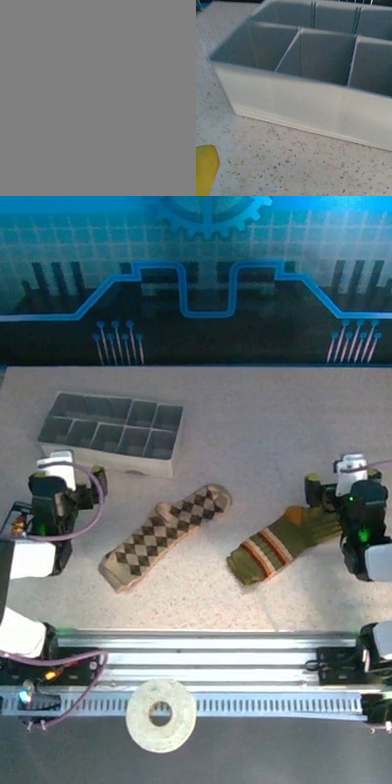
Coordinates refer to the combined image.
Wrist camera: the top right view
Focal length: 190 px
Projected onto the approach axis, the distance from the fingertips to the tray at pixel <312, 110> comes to 7.5 cm.
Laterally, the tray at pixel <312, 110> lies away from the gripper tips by 0.2 cm right.
